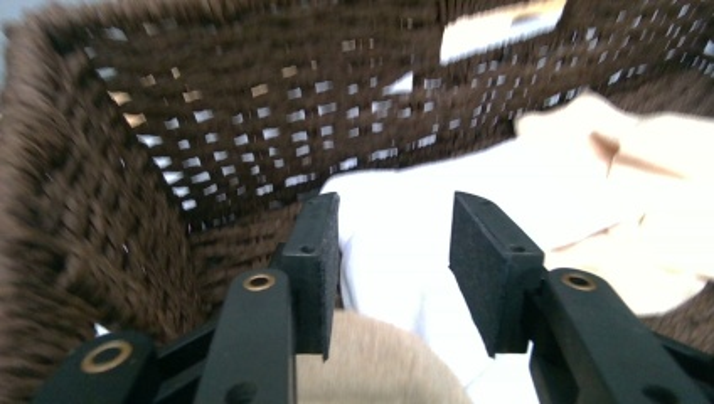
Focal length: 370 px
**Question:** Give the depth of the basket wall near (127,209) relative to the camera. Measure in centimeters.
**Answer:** About 11.8 cm

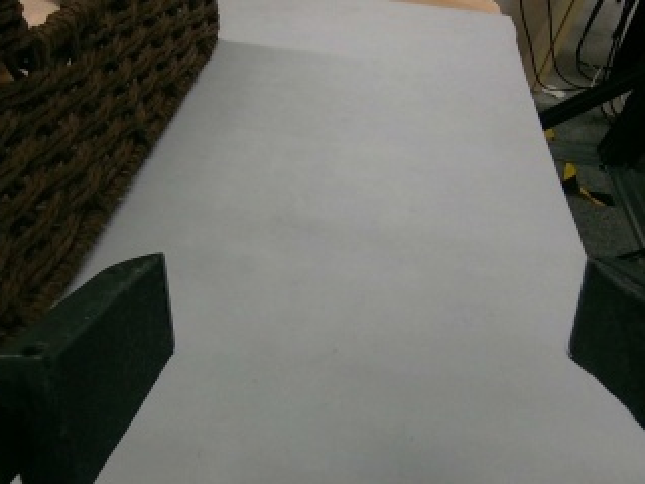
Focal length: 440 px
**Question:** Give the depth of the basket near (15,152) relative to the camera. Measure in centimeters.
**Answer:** About 15.0 cm

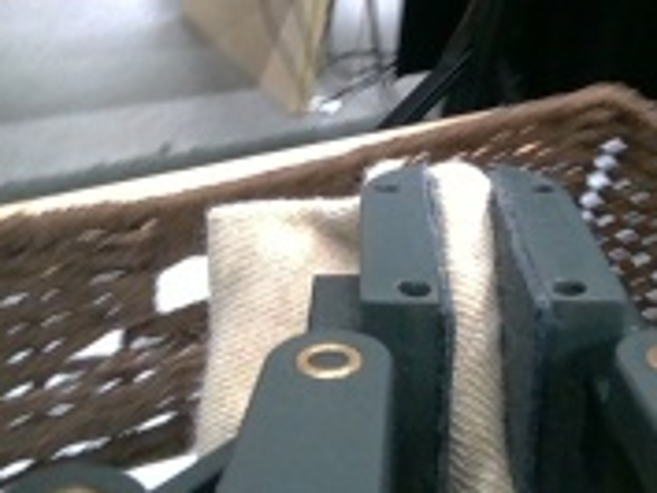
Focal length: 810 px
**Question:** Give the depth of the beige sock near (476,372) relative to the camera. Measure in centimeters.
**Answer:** About 9.6 cm

